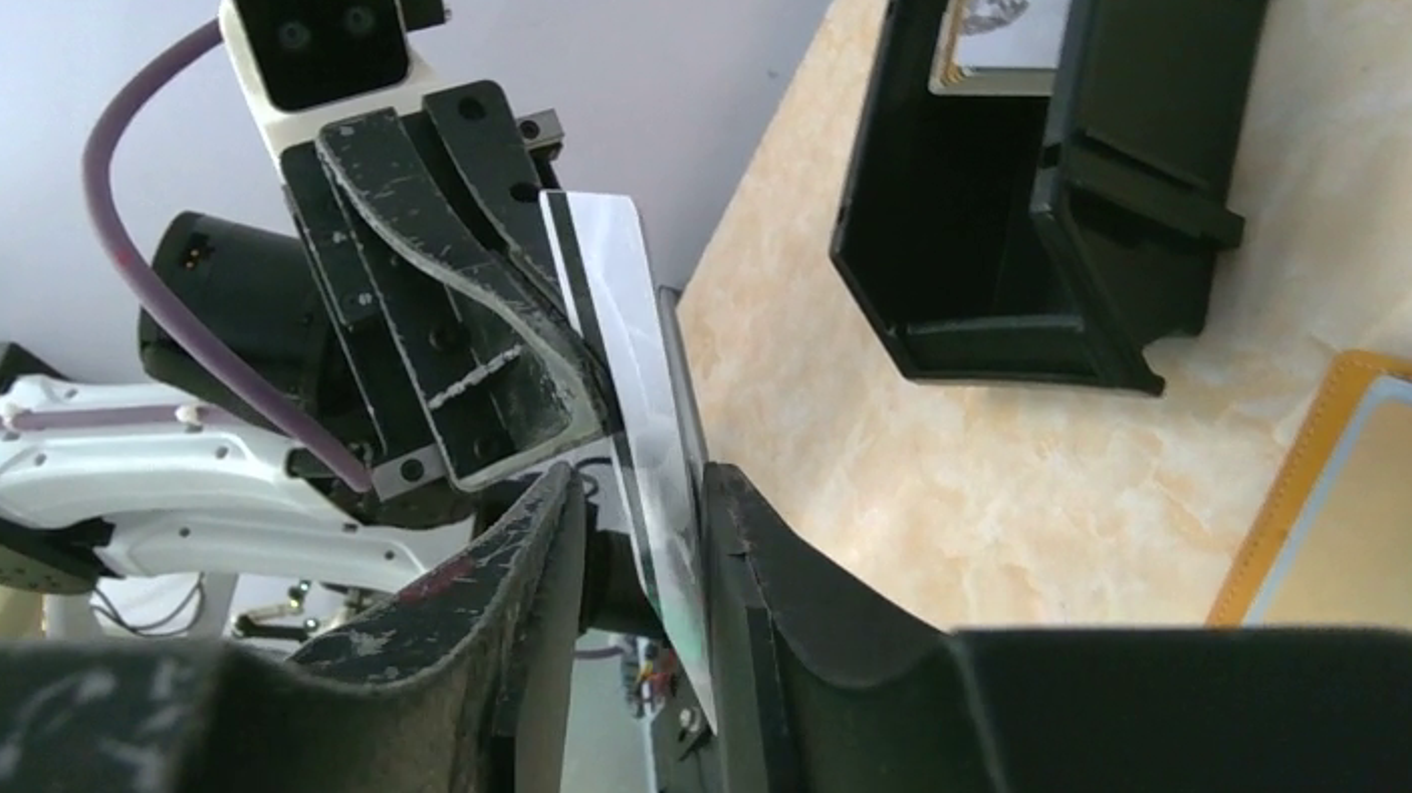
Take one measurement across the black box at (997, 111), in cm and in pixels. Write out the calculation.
Real size ~ 13.1 cm
Edge pixels: (870, 87), (1233, 157)
Apparent size = sqrt((1233 - 870)**2 + (157 - 87)**2) = 370 px
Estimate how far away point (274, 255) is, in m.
0.292
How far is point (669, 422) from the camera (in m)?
0.145
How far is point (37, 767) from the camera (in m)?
0.030
